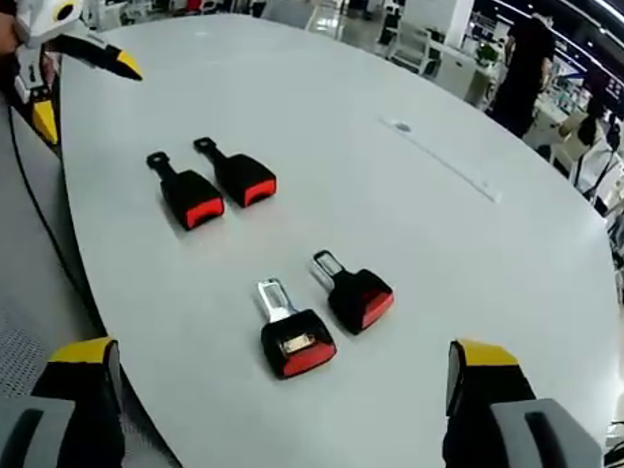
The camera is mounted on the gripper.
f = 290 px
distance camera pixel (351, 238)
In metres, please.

0.344

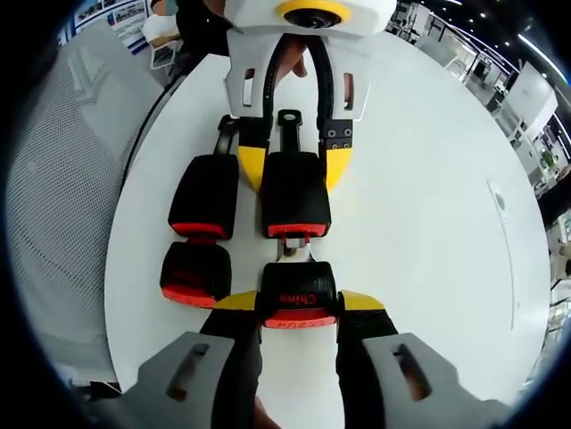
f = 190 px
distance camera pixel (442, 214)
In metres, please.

0.174

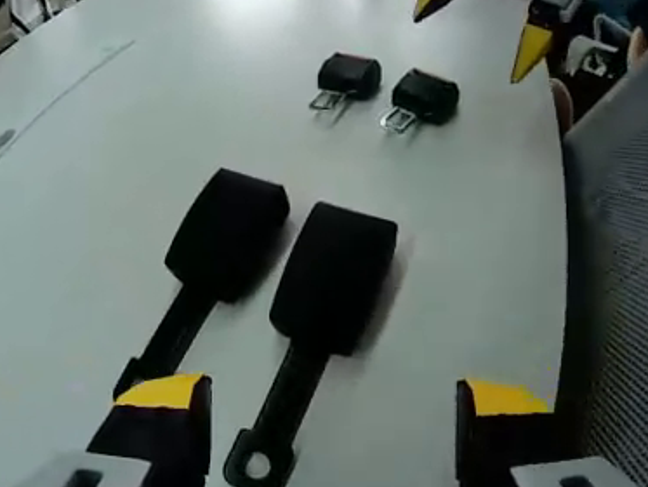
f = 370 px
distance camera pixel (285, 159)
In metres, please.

0.252

